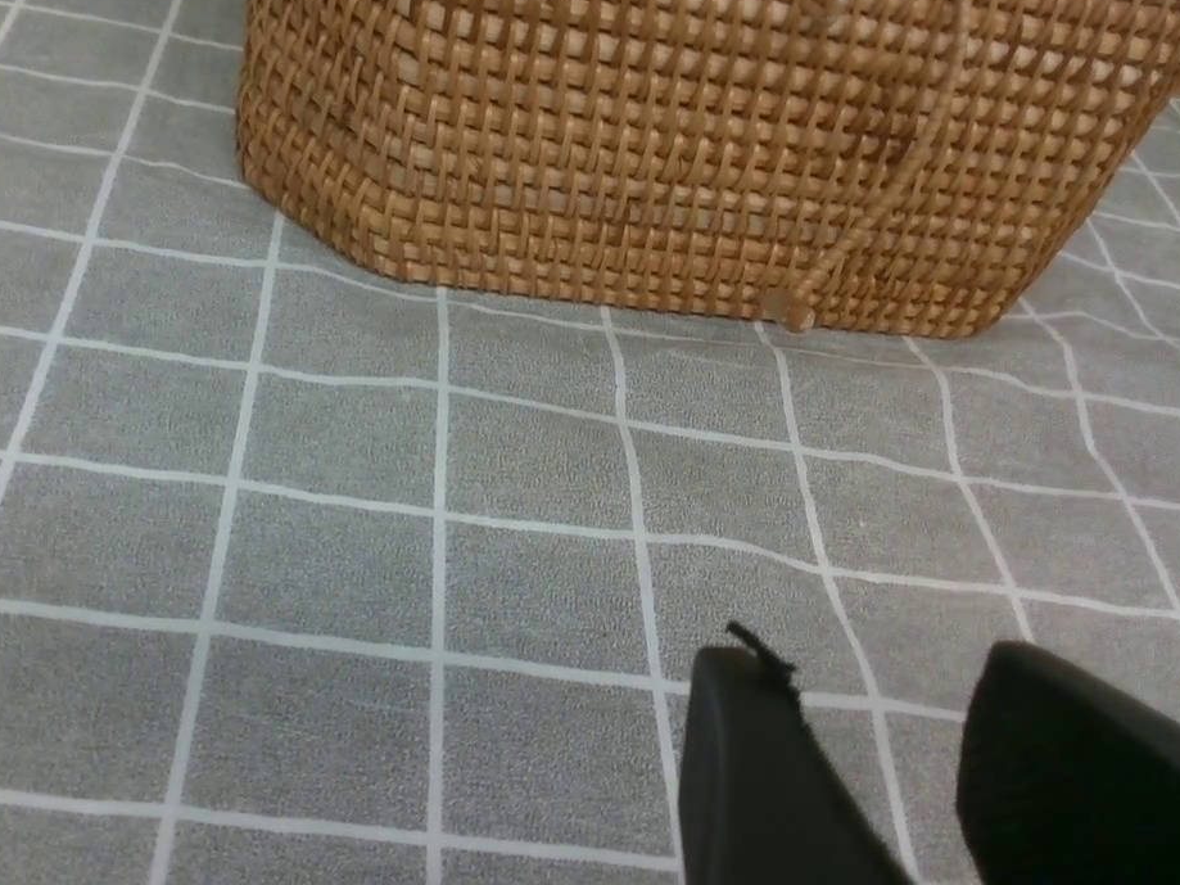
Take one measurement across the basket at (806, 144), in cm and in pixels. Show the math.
Real size ~ 24.9 cm
Edges: (239, 148), (1131, 148)
Size in the image = 1131 - 239 = 892 px
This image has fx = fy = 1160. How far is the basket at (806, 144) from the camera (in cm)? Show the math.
Depth = focal length * real size / size in the image = 1160 * 24.9 / 892 = 32.4 cm
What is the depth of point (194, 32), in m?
0.407
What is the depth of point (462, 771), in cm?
23.0
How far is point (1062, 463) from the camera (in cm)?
33.2
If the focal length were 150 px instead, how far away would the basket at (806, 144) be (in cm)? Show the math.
Depth = focal length * real size / size in the image = 150 * 24.9 / 892 = 4.2 cm
